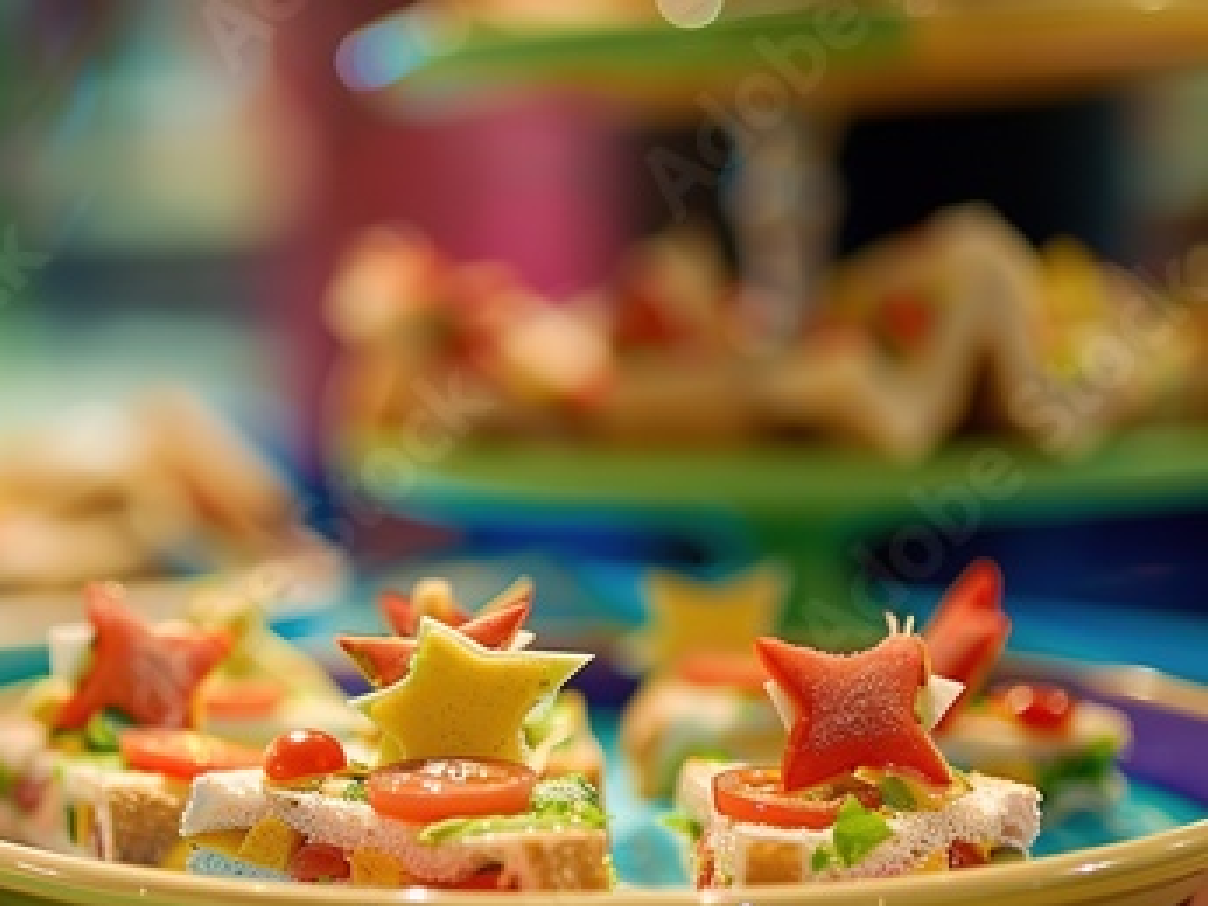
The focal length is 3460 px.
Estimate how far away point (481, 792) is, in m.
0.480
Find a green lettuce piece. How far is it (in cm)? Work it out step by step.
Position in the image: (540, 813)
Edge pixels: (418, 837), (596, 799)
Apparent span = √((596 - 418)² + (837 - 799)²) = 182 px
Physical span ≈ 2.6 cm
Depth = focal length × physical span / apparent span = 3460 × 2.6 / 182 = 49.4 cm
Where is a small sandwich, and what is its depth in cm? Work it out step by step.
Position in the image: (421, 778)
Edge pixels: (183, 834), (579, 736)
Apparent span = √((579 - 183)² + (834 - 736)²) = 408 px
Physical span ≈ 5.8 cm
Depth = focal length × physical span / apparent span = 3460 × 5.8 / 408 = 49.2 cm
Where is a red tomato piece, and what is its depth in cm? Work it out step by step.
Position in the image: (449, 788)
Edge pixels: (369, 792), (537, 781)
Apparent span = √((537 - 369)² + (792 - 781)²) = 168 px
Physical span ≈ 2.3 cm
Depth = focal length × physical span / apparent span = 3460 × 2.3 / 168 = 47.4 cm
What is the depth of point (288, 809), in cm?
49.4
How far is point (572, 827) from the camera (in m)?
0.474
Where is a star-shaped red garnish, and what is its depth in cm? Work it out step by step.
Position in the image: (852, 711)
Edge pixels: (765, 669), (950, 771)
Apparent span = √((950 - 765)² + (771 - 669)²) = 211 px
Physical span ≈ 3.0 cm
Depth = focal length × physical span / apparent span = 3460 × 3.0 / 211 = 49.2 cm
